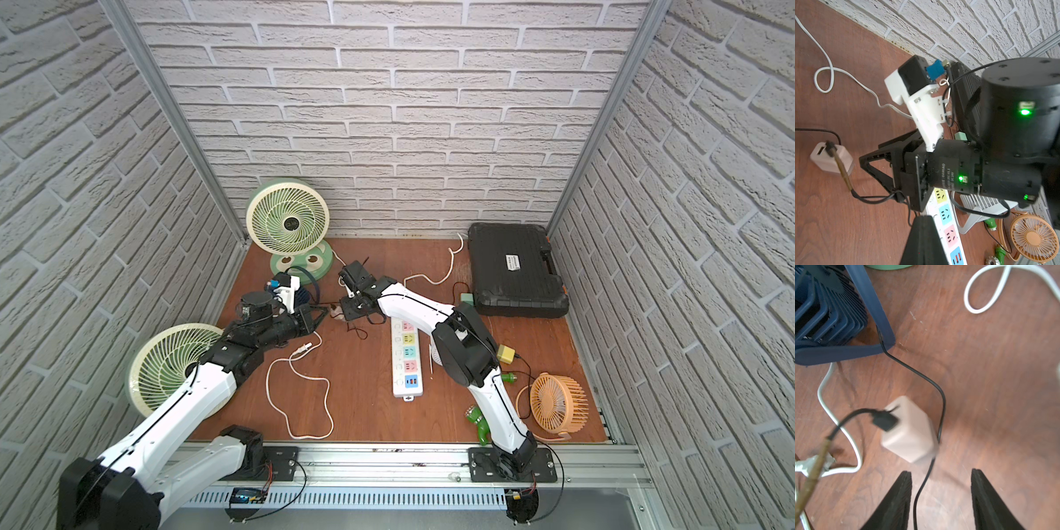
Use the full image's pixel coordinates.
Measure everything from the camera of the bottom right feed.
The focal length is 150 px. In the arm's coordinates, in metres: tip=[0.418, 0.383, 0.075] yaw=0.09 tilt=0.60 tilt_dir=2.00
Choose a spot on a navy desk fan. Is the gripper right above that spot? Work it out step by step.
Navy desk fan: pixel (795, 311)
Going straight down, the gripper lands at: (958, 455)
Error right in the image ≈ -0.113 m
Error up in the image ≈ 0.112 m
Image right, in the arm's axes = (cos(yaw), sin(yaw)) = (cos(0.09), sin(0.09)) = (0.996, 0.090)
Image up, in the arm's axes = (-sin(yaw), cos(yaw)) = (-0.090, 0.996)
Move = error right × image right + error up × image up = -0.113 × (0.996, 0.090) + 0.112 × (-0.090, 0.996) = (-0.123, 0.101) m
New position = tip + move = (0.418, 0.383) + (-0.123, 0.101) = (0.295, 0.484) m
Length of the move = √((-0.123)² + 0.101²) = 0.159 m
Lined up (within 0.02 m)? 0.159 ≥ 0.02, so no
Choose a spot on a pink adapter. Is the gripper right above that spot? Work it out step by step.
Pink adapter: pixel (908, 430)
Going straight down, the gripper lands at: (958, 455)
Error right in the image ≈ -0.028 m
Error up in the image ≈ 0.029 m
Image right, in the arm's axes = (cos(yaw), sin(yaw)) = (cos(0.09), sin(0.09)) = (0.996, 0.090)
Image up, in the arm's axes = (-sin(yaw), cos(yaw)) = (-0.090, 0.996)
Move = error right × image right + error up × image up = -0.028 × (0.996, 0.090) + 0.029 × (-0.090, 0.996) = (-0.030, 0.026) m
New position = tip + move = (0.418, 0.383) + (-0.030, 0.026) = (0.388, 0.409) m
Length of the move = √((-0.030)² + 0.026²) = 0.040 m
Lined up (within 0.02 m)? 0.040 ≥ 0.02, so no
